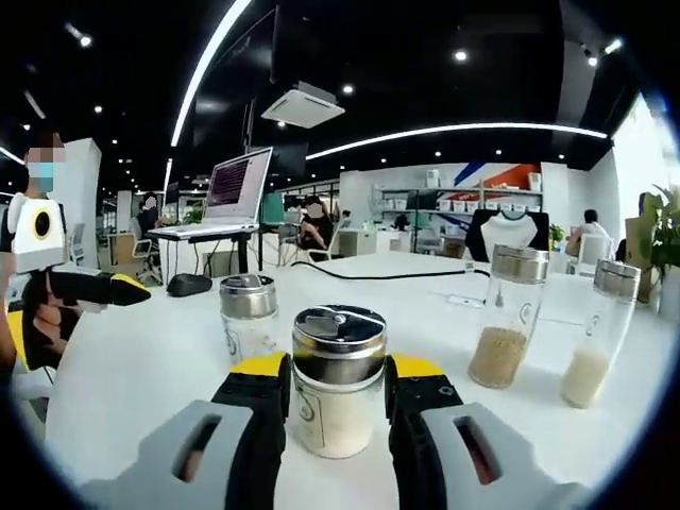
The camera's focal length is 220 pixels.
What distance is point (453, 345) from the camera at? (in metres)
Answer:
0.22 metres
For this image, is point (526, 306) less than 0.28 metres away from the camera? True or false?
Answer:
true
Check whether point (251, 251) lies at a greater depth than point (464, 209). True or false?
Answer:
false
Point (384, 188) closer than point (204, 118)? True or false?
Answer:
false
Depth estimate for point (420, 165), please. (in metres)
Answer:
4.98 metres
how far is point (420, 165) from point (251, 251) in real life
(in metres)
Answer:
4.70 metres
